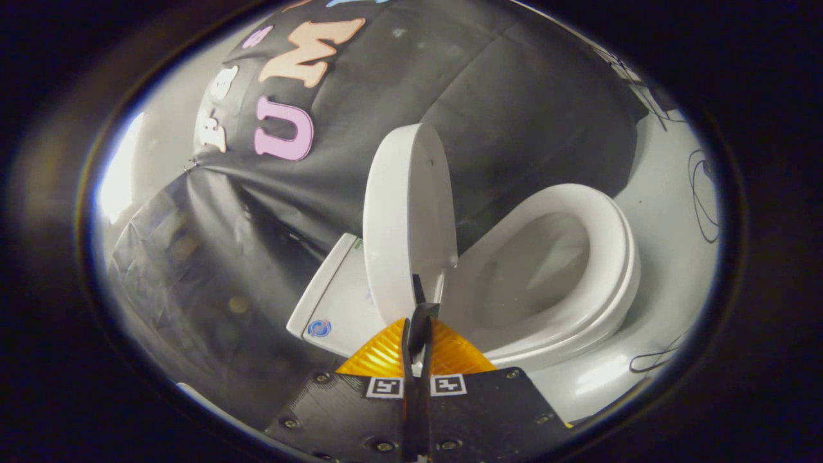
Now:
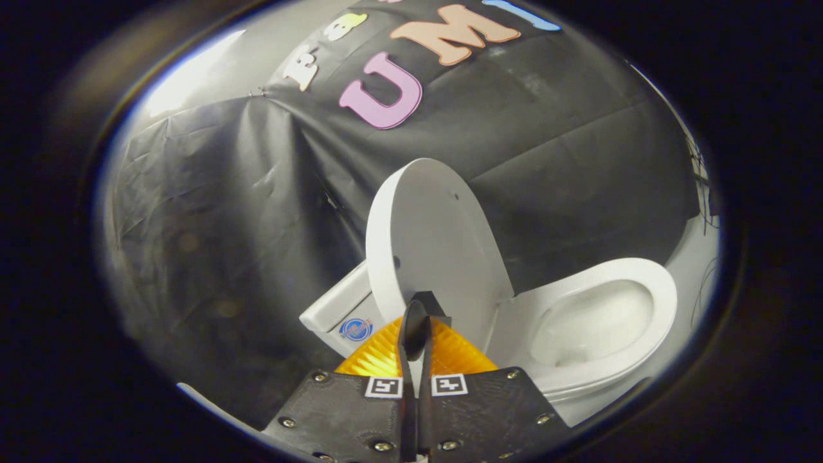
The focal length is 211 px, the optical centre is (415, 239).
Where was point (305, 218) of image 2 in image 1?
[278, 255]
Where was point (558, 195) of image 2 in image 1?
[468, 153]
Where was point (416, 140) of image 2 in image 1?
[328, 157]
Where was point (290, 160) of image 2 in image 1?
[244, 216]
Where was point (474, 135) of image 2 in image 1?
[365, 134]
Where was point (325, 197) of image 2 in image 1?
[286, 234]
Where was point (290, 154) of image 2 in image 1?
[242, 210]
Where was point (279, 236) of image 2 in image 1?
[266, 277]
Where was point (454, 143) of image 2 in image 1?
[354, 148]
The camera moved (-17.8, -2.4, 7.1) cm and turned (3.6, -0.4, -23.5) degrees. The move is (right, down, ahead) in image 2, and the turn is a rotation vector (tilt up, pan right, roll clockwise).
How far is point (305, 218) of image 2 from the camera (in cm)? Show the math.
Same point in image 1: (278, 255)
Lens distortion: too large to triangulate
Estimated depth ≈ 74.7 cm
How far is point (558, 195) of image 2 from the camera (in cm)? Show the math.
Same point in image 1: (468, 153)
Lens distortion: too large to triangulate
Estimated depth ≈ 54.7 cm
